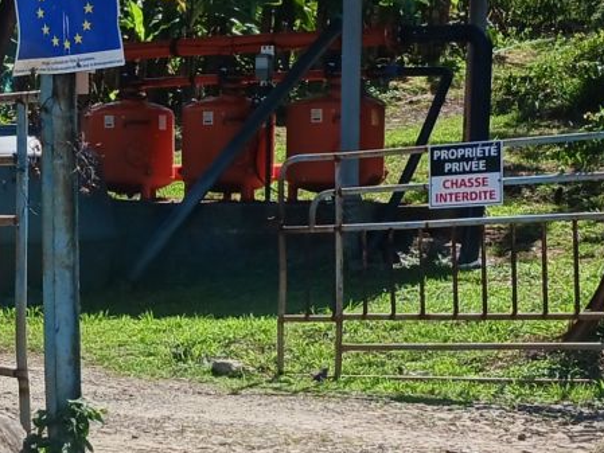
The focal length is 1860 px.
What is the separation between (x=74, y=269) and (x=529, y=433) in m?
2.68

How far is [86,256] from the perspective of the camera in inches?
522

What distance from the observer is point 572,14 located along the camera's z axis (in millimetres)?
19834

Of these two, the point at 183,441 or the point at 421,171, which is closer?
the point at 183,441

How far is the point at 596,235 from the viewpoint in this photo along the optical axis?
13.9m

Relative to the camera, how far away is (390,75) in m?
14.2

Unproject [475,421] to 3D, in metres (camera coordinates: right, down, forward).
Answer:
(0.75, 0.86, 8.36)

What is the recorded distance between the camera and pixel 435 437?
7978 mm

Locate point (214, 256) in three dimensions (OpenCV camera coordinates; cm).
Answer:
(-65, 22, 1380)

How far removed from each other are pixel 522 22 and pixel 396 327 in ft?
56.2

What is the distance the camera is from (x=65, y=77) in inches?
241

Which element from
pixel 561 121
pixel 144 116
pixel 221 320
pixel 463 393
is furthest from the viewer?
pixel 561 121

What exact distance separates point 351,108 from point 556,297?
2.28 m

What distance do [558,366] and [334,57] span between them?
21.4ft

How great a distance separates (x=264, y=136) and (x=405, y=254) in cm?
170

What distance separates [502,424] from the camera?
27.2 feet

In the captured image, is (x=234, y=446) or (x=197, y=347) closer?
(x=234, y=446)

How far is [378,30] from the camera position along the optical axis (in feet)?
44.9

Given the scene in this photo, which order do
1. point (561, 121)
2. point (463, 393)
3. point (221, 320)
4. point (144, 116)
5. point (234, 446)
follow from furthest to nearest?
point (561, 121) > point (144, 116) > point (221, 320) > point (463, 393) > point (234, 446)

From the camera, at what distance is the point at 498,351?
33.0ft

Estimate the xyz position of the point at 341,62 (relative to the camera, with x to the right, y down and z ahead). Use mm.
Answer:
(284, -1243, 14321)

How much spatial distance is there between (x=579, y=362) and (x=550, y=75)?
1088 centimetres
